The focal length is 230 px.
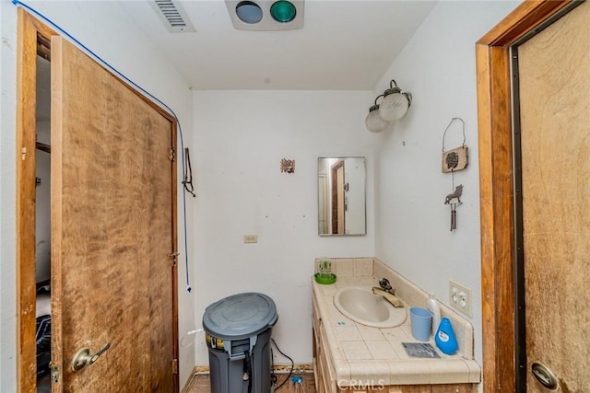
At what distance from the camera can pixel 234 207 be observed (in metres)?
1.97

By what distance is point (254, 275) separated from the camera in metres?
1.96

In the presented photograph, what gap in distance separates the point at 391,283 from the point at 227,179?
1.54 meters

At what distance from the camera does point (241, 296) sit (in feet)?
5.80

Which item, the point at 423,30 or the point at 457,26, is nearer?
the point at 457,26

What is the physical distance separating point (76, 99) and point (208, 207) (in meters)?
1.25

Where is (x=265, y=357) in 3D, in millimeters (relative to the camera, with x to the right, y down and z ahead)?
(-203, 1091, 1526)

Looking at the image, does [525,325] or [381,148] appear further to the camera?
[381,148]

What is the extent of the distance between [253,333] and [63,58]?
154 centimetres

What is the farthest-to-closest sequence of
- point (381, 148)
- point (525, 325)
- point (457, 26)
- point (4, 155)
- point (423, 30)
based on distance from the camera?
point (381, 148) > point (423, 30) > point (457, 26) > point (525, 325) > point (4, 155)

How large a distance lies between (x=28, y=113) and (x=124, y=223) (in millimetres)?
533

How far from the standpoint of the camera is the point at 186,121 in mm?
1845

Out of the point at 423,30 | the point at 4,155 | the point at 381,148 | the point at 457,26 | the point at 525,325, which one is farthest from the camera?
the point at 381,148

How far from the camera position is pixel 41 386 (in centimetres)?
90

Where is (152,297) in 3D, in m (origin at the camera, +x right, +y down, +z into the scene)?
(-0.82, 0.58, 1.29)

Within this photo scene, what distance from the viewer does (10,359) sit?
65 cm

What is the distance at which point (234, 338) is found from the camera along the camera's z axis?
4.48 ft

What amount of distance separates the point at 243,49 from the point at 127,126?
0.84 meters

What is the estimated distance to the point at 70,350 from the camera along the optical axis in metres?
0.77

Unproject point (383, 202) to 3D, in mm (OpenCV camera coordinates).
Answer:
(703, 52, 1802)

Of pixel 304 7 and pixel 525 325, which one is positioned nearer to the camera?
pixel 525 325

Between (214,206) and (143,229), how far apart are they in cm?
76

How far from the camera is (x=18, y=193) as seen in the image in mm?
678
